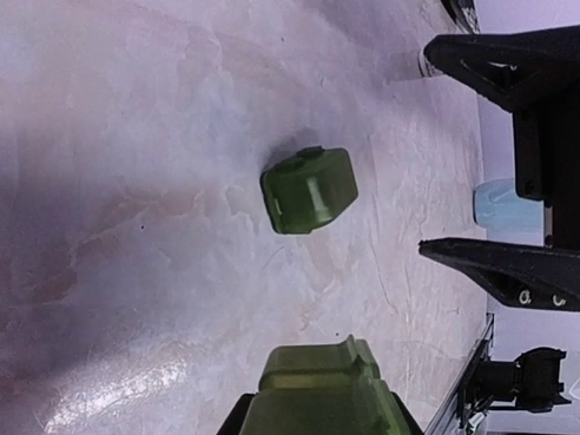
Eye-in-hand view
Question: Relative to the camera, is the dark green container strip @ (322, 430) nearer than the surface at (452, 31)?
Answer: Yes.

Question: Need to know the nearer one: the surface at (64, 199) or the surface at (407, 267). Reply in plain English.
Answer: Checking the surface at (64, 199) against the surface at (407, 267), the one with less depth is the surface at (64, 199).

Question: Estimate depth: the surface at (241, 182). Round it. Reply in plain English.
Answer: The camera sees the surface at (241, 182) at a depth of 6 in.

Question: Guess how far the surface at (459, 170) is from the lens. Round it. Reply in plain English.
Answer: Relative to the camera, the surface at (459, 170) sits at a depth of 19 in.

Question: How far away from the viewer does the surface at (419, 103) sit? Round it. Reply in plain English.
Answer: Along the camera's viewing axis, the surface at (419, 103) is 14 in out.

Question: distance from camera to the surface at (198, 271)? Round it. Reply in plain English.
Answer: The range from the camera to the surface at (198, 271) is 6 in.

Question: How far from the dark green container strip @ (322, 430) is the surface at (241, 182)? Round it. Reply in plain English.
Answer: Between the surface at (241, 182) and the dark green container strip @ (322, 430), the distance is 4 in.

